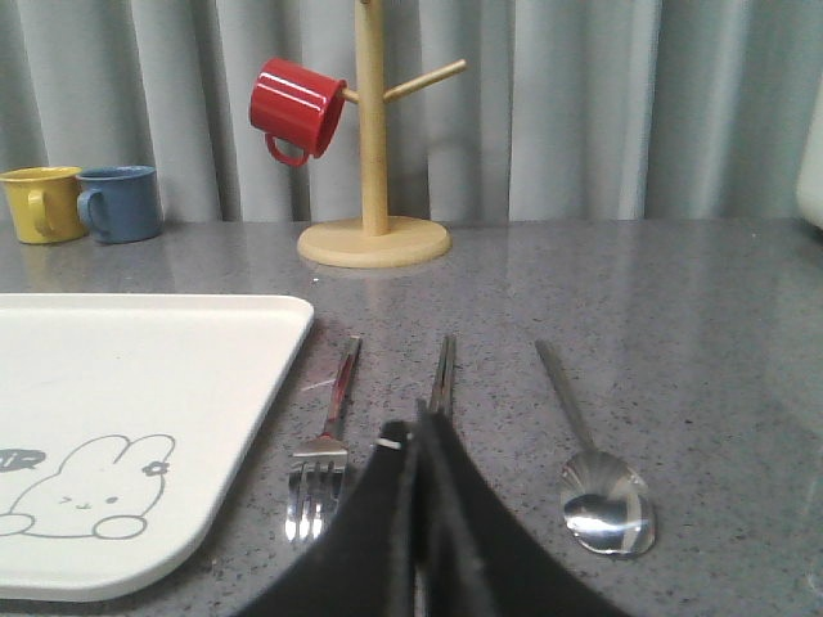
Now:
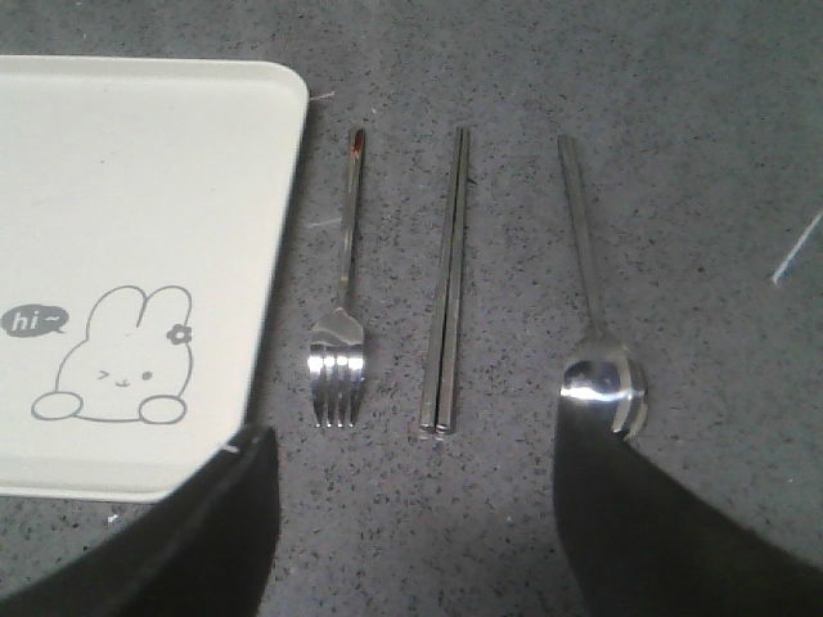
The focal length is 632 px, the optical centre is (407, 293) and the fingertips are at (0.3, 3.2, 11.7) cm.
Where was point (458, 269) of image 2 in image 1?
[447, 420]
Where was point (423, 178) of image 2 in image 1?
[413, 365]
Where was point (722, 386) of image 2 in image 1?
[735, 506]
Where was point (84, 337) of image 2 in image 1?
[56, 472]
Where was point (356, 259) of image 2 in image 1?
[345, 416]
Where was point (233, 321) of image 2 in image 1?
[214, 459]
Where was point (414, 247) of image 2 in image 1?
[404, 408]
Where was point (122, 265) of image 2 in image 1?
[113, 422]
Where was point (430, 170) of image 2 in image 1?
[419, 361]
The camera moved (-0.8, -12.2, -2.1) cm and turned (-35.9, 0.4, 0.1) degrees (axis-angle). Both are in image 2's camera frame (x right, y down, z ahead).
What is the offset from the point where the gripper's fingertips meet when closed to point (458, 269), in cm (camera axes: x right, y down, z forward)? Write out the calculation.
Match in image 1: (447, 420)
Lens distortion: small
With the camera's turn undone = (447, 420) rotated by (35.9, -0.4, -0.1) degrees = (445, 4)
Parallax in y = 4 - 269 = -265 px
Pixels from centre = 4 - 293 = -289 px
Depth = (focal length * move down - pixels from centre * move ahead) / parallax = (632 * (-12.2) - (-289) * (-2.1)) / (-265) = (-7710.4 - 606.9) / (-265) = -8317.3 / (-265) = 31.4 cm
Right of the camera = (x - centre x) * depth / focal length = (458 - 407) * 31.4 / 632 = 2.5 cm
Down from the camera = (y - centre y) * depth / focal length = (269 - 293) * 31.4 / 632 = -1.2 cm
Offset = (right, down, depth) - fingertips = (2.5, -1.2, 31.4) - (0.3, 3.2, 11.7) = (2.2, -4.4, 19.7) cm
Between the fingers? no
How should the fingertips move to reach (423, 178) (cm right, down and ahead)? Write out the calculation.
Match in image 1: (413, 365)
Lens distortion: small
With the camera's turn undone = (413, 365) rotated by (35.9, -0.4, -0.1) degrees = (409, -63)
Parallax in y = -63 - 178 = -241 px
Pixels from centre = -63 - 293 = -356 px
Depth = (focal length * move down - pixels from centre * move ahead) / parallax = (632 * (-12.2) - (-356) * (-2.1)) / (-241) = (-7710.4 - 747.6) / (-241) = -8458 / (-241) = 35.1 cm
Right of the camera = (x - centre x) * depth / focal length = (423 - 407) * 35.1 / 632 = 0.9 cm
Down from the camera = (y - centre y) * depth / focal length = (178 - 293) * 35.1 / 632 = -6.4 cm
Offset = (right, down, depth) - fingertips = (0.9, -6.4, 35.1) - (0.3, 3.2, 11.7) = (0.6, -9.6, 23.4) cm
Between the fingers? no
